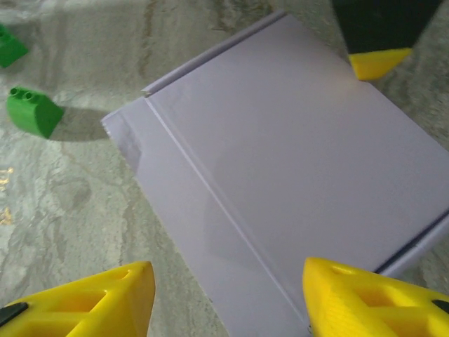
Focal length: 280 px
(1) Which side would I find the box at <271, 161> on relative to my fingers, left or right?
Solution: Right, as far as I can tell.
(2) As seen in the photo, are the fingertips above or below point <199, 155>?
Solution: In the photo, the fingertips are below point <199, 155>.
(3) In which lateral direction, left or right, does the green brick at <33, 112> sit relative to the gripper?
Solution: That's left.
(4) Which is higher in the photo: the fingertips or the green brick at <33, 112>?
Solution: The green brick at <33, 112> is higher in the photo.
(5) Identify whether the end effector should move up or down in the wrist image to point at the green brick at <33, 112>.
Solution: Up, in the image.
